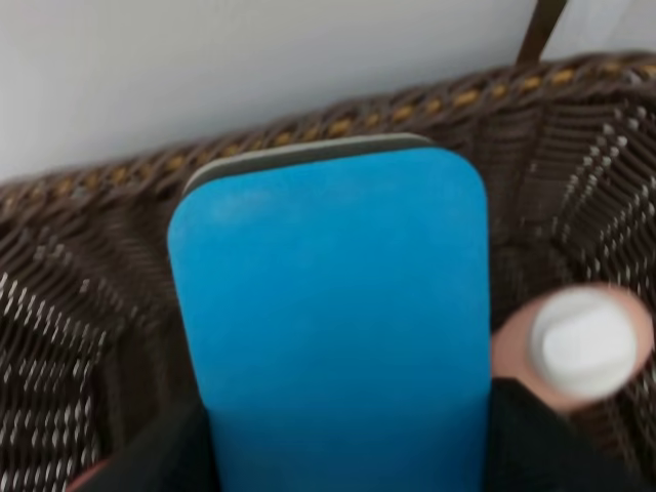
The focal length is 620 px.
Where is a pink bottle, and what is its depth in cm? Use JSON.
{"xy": [579, 340], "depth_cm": 16.4}
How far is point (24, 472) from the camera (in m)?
0.242
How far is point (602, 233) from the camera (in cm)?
26.0
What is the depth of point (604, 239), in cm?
26.1
